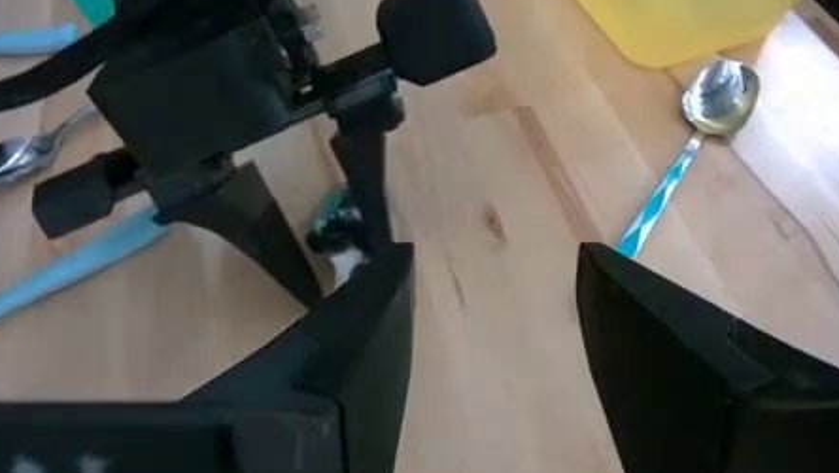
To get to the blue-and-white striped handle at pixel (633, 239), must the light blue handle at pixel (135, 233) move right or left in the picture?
right
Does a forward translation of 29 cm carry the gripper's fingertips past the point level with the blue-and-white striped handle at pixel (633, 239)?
yes
